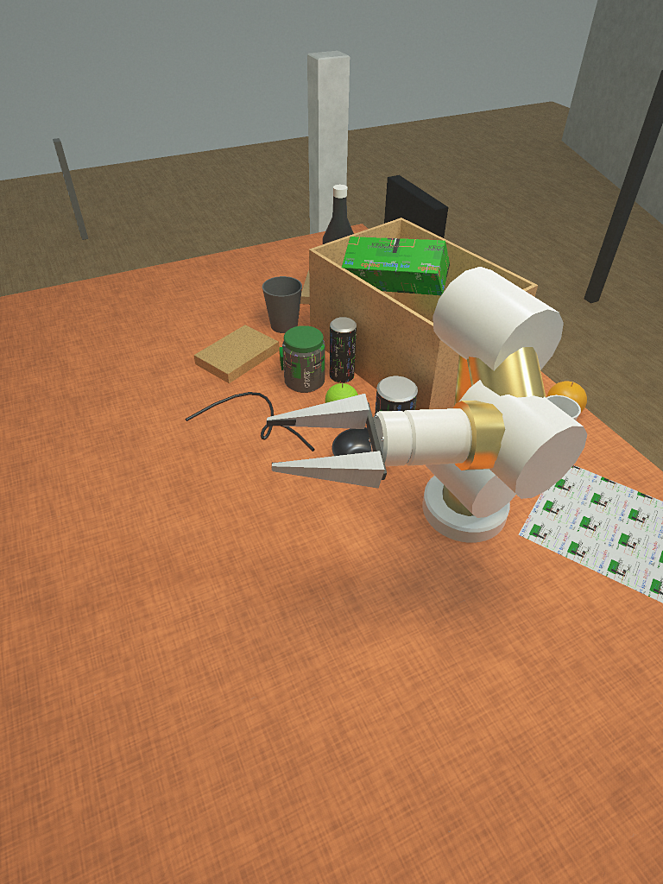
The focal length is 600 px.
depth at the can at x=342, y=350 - 120 cm.
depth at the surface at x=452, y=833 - 67 cm.
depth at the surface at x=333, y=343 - 120 cm.
